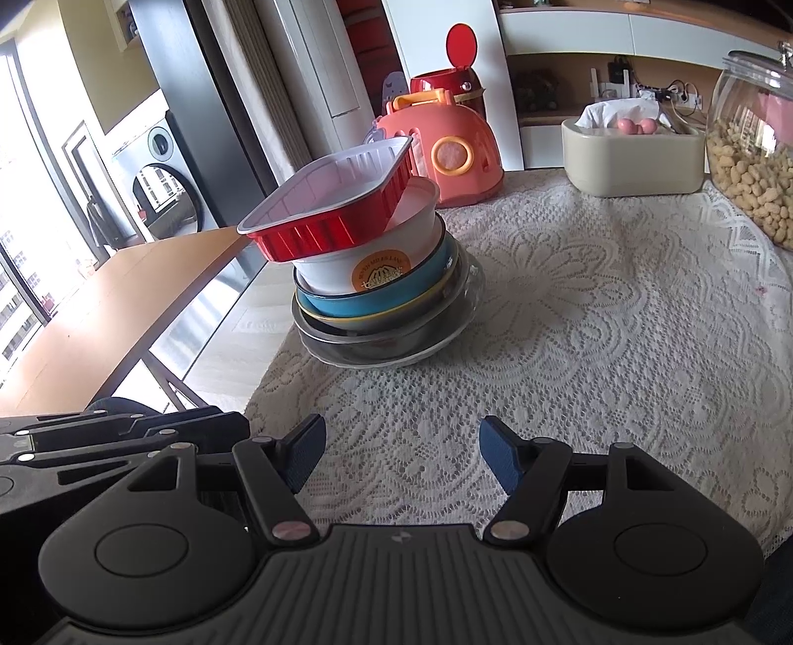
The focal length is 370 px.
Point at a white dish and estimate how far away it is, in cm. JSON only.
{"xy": [411, 236], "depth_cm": 26.4}
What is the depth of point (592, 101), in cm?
140.9
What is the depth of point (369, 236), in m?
0.234
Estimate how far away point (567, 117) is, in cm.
130.5
